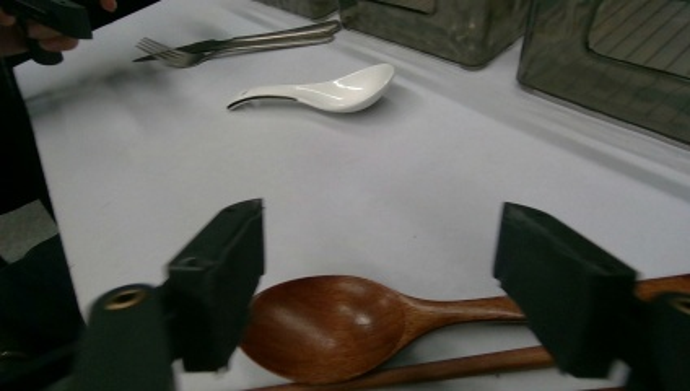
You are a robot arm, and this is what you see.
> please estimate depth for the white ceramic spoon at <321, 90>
The depth of the white ceramic spoon at <321, 90> is 240 mm.
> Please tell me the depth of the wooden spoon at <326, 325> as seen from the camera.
The camera's distance to the wooden spoon at <326, 325> comes out to 138 mm.
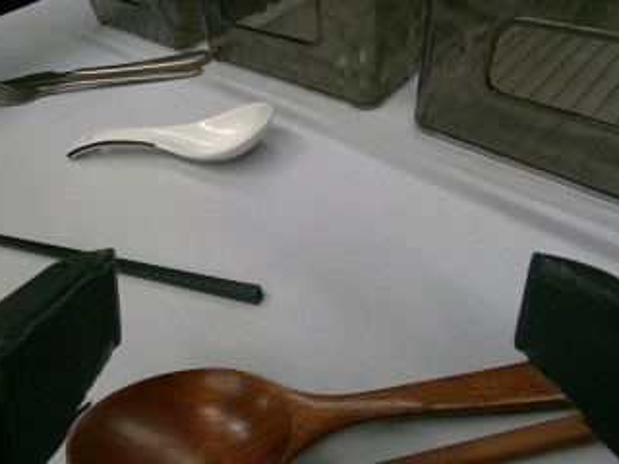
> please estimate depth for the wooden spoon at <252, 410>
The depth of the wooden spoon at <252, 410> is 126 mm.
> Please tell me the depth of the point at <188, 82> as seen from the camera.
The camera's distance to the point at <188, 82> comes out to 294 mm.
